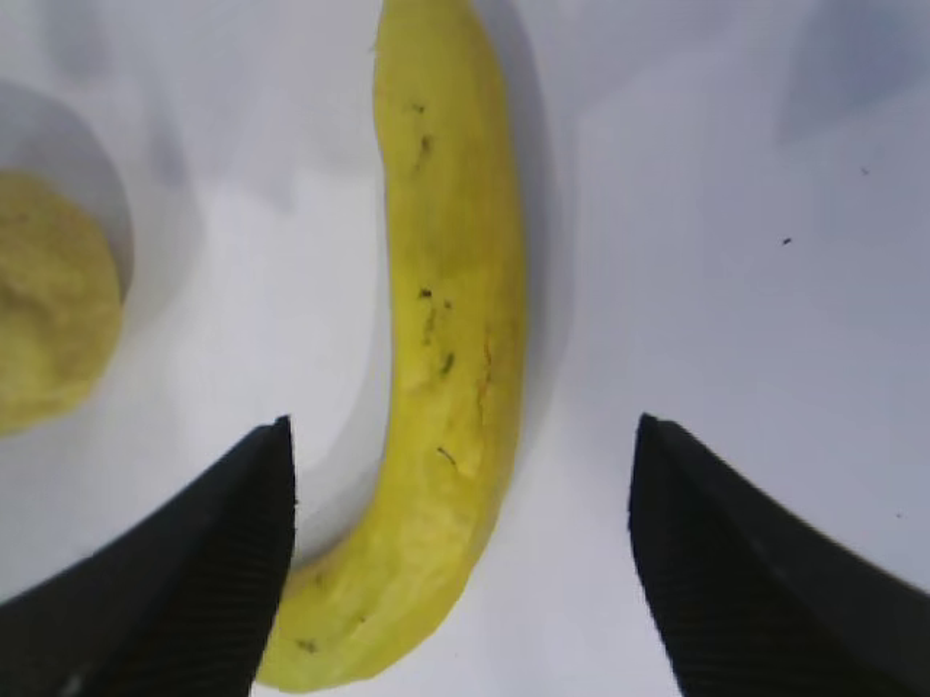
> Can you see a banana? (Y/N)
Y
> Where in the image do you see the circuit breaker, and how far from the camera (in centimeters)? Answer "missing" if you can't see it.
missing
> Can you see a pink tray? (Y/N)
N
